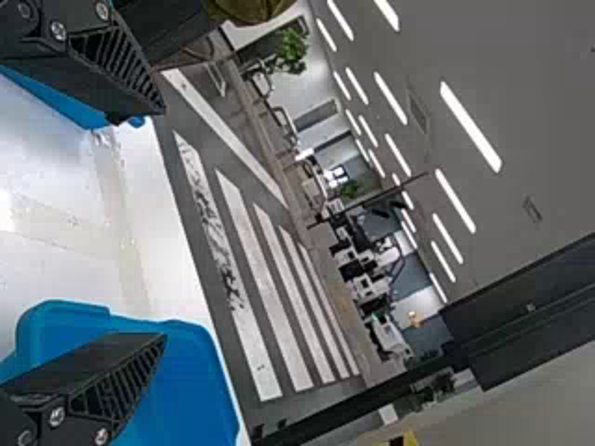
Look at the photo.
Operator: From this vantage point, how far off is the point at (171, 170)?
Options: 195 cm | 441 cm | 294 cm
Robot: 294 cm
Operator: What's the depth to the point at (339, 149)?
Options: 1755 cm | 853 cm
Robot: 853 cm
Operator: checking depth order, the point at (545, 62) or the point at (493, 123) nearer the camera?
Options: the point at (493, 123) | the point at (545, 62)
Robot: the point at (545, 62)
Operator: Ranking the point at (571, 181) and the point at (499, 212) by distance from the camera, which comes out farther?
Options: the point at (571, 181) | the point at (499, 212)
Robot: the point at (499, 212)
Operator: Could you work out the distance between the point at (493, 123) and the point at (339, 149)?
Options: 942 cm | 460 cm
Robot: 460 cm
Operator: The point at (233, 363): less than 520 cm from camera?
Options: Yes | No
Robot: Yes
